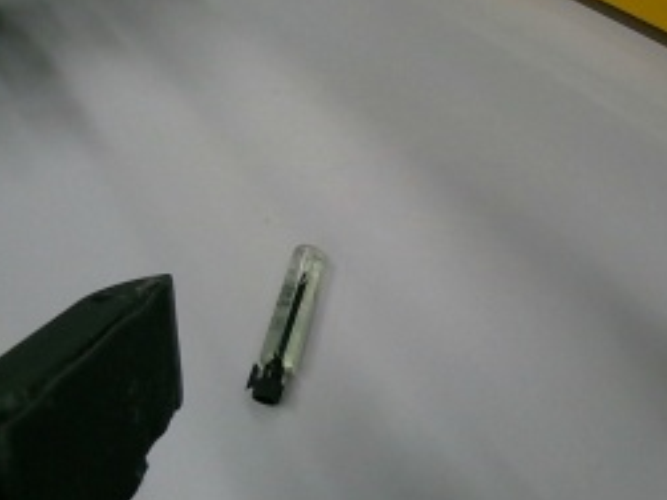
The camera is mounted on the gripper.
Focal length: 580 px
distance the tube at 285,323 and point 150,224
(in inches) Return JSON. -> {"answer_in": 3.0}
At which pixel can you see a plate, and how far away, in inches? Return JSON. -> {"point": null, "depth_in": null}
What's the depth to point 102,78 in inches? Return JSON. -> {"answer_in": 11.3}
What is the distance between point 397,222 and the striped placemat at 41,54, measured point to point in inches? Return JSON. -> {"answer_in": null}
